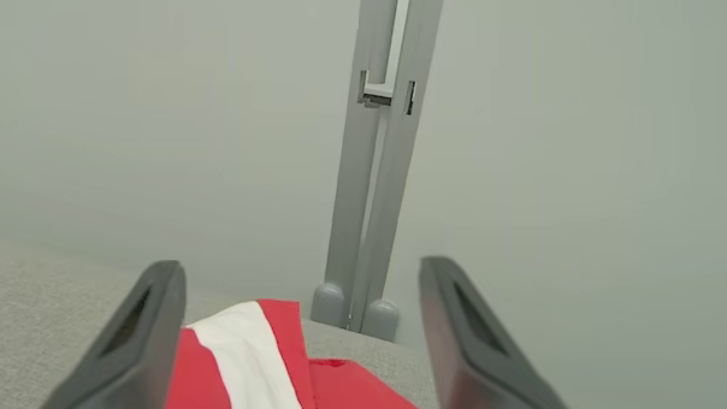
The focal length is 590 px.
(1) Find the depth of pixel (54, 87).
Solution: 72 cm
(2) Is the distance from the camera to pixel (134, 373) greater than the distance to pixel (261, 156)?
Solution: nope
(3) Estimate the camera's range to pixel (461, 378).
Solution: 9 cm
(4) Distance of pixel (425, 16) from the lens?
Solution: 61 cm
